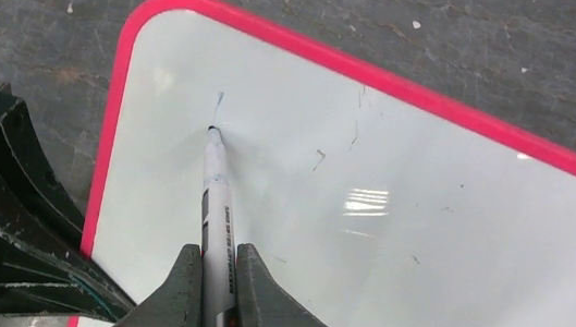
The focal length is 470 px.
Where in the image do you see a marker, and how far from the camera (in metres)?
[216,198], 0.147 metres

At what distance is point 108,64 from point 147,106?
217 millimetres

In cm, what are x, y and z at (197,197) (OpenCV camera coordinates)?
(-3.8, 1.4, 19.3)

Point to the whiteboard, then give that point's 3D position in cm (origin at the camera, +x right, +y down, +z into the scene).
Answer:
[443, 253], at (5.6, 3.3, 17.7)

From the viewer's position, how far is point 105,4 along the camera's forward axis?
0.380 meters

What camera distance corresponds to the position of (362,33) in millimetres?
412

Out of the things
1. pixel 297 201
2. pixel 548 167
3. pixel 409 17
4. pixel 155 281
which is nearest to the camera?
pixel 548 167

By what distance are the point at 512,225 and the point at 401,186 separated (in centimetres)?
3.8

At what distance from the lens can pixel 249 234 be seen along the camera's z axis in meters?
0.194

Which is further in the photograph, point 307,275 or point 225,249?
point 307,275

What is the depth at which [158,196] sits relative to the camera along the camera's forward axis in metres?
0.196

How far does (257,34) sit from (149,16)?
39 mm

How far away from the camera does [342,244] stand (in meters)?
0.185

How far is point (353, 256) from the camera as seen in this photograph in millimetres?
186

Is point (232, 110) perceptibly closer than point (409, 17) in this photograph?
Yes

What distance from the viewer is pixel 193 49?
16.6cm

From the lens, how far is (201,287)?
10.8cm

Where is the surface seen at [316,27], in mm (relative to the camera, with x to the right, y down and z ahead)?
(22, -112, 407)

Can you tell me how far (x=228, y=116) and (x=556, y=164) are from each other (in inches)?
4.24
